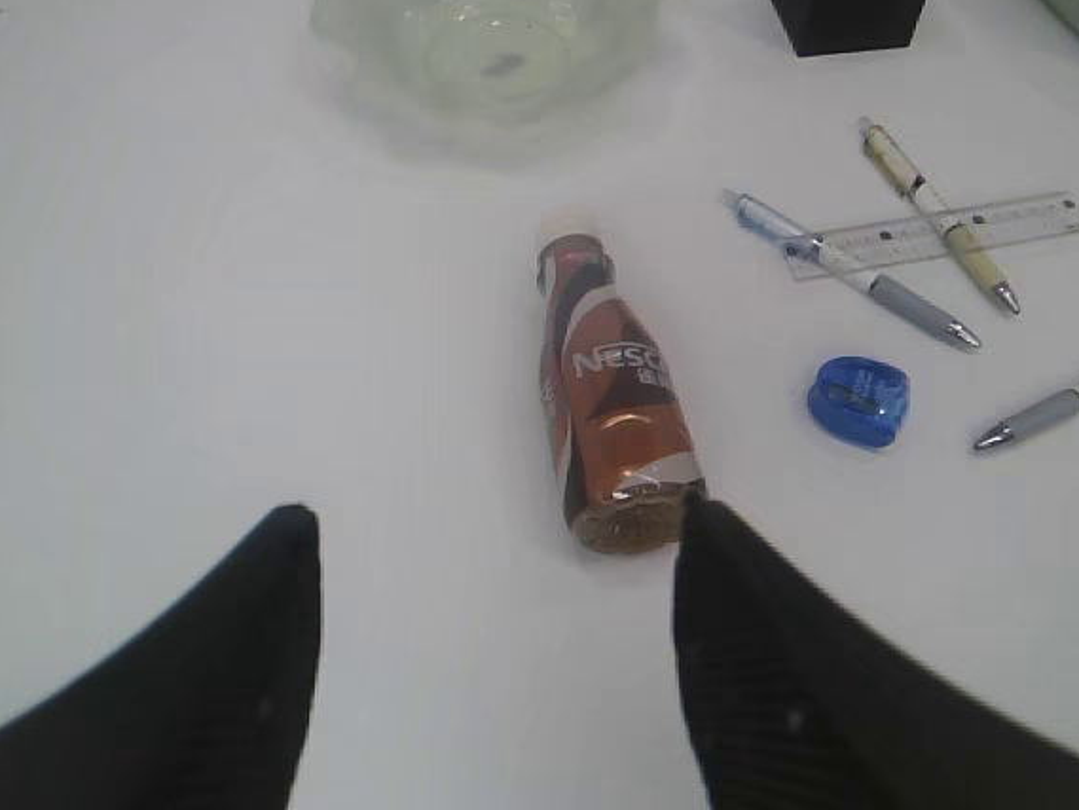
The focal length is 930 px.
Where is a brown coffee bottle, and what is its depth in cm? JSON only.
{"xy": [621, 439], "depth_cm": 36.5}
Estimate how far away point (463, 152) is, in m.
0.553
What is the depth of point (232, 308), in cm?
48.8
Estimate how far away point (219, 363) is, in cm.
46.7
